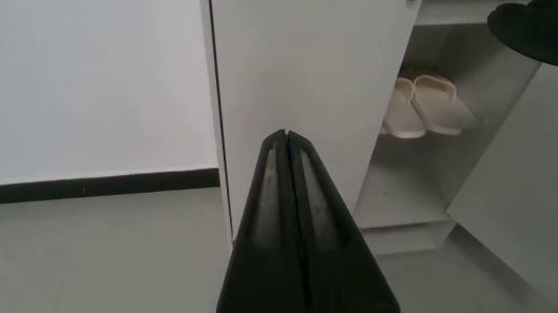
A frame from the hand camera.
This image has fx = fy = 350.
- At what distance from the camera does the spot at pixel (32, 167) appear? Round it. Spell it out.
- Twenty-nine inches
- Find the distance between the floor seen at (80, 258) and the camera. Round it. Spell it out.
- Twenty-eight inches
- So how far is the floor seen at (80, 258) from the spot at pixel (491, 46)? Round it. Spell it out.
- Thirty-four inches
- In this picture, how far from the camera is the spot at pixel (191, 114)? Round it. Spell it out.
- Twenty-seven inches
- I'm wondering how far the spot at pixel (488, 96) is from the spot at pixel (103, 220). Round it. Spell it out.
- Thirty-one inches
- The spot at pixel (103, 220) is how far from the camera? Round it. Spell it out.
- Thirty inches
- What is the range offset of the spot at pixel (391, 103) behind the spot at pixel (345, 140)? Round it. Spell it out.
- Five inches
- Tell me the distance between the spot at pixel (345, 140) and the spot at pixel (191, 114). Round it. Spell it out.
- Fourteen inches
